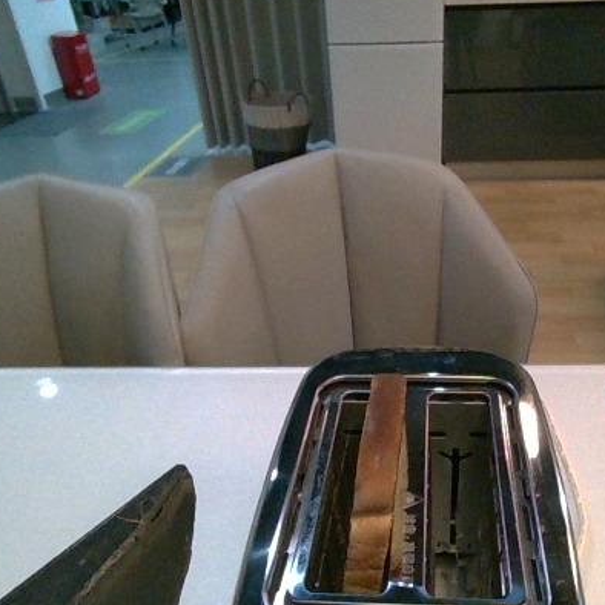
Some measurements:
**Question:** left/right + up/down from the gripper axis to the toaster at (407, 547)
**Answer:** left by 0.1 inches / down by 5.6 inches

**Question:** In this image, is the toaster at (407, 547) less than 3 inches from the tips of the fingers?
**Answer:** no

